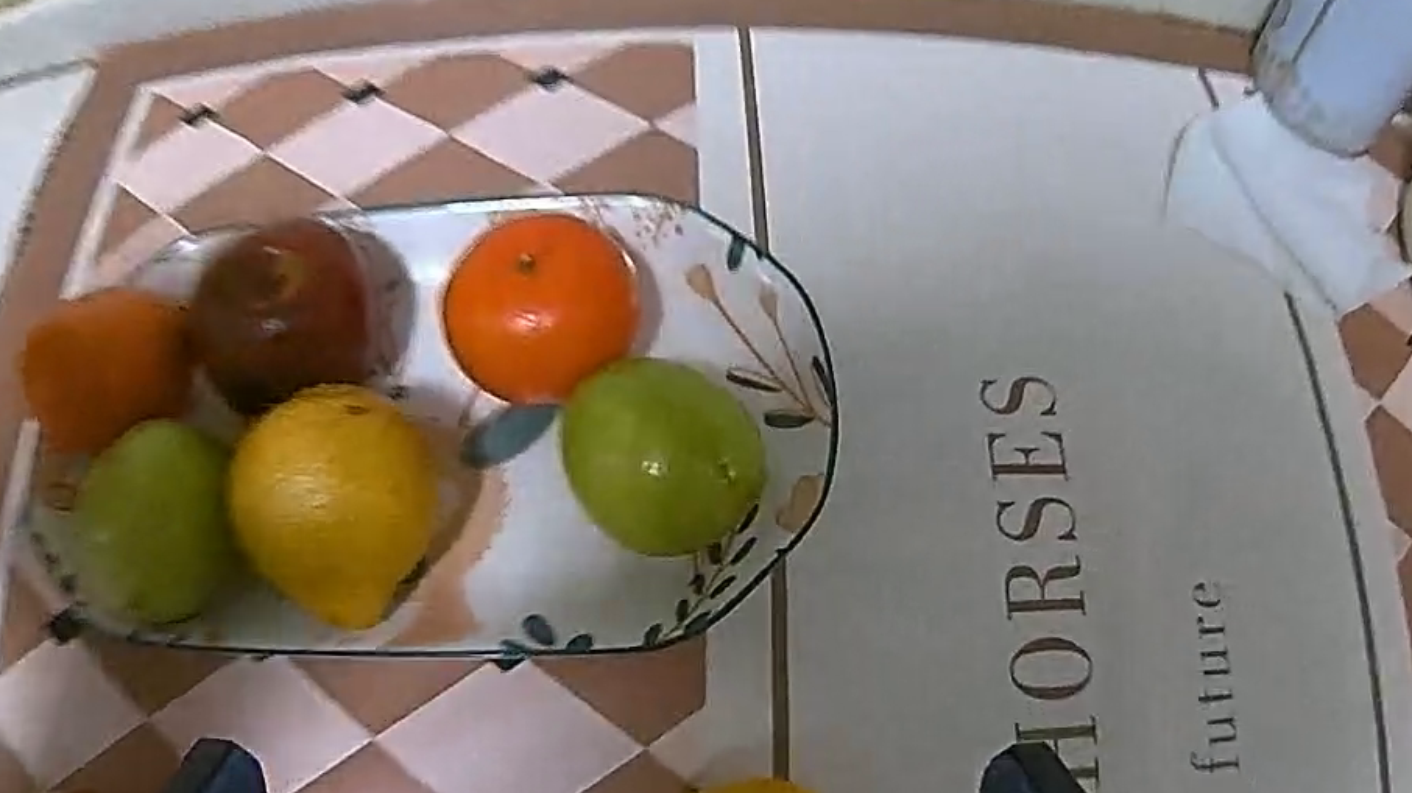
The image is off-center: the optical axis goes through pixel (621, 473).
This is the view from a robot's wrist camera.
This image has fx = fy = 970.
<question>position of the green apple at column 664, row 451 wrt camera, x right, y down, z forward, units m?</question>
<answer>(0.012, -0.009, 0.253)</answer>
